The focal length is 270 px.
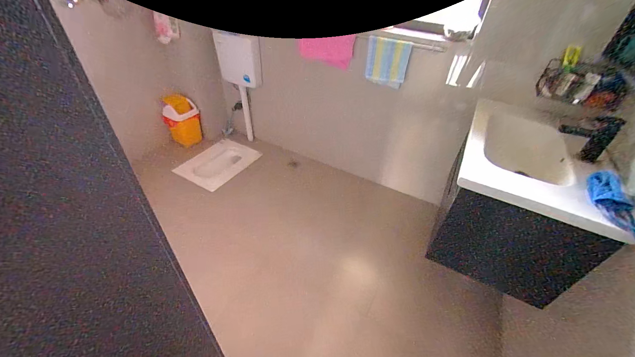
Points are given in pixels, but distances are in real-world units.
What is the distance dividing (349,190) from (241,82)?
1.17 m

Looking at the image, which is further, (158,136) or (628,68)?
(158,136)

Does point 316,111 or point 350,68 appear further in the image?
point 316,111

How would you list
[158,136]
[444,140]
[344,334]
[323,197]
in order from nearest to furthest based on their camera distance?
[344,334]
[444,140]
[323,197]
[158,136]

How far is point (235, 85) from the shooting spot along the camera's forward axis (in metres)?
2.15

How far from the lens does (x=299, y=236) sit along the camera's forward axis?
1923 mm

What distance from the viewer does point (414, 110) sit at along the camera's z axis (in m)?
1.74

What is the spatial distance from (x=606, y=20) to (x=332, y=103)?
54.62 inches

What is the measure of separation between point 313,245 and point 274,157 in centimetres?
83.3

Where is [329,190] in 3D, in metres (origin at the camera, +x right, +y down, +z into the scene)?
(0.088, 0.091, 1.985)

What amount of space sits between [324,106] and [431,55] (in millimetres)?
805

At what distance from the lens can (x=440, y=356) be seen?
1266 millimetres

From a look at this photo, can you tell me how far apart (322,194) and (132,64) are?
158.4 cm

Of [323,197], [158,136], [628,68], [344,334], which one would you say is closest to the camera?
[628,68]

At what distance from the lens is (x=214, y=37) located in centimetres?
193.2

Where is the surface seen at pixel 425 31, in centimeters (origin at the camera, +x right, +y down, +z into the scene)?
(59.5, -80.8, 149.3)

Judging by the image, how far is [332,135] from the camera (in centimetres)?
212.4

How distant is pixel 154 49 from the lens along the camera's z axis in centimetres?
187.6

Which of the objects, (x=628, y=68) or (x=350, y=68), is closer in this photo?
(x=628, y=68)

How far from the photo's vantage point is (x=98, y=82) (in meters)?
1.78

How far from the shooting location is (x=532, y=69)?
1.25m

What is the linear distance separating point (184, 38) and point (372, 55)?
1340mm

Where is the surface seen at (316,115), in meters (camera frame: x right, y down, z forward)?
(-0.011, -0.492, 2.120)
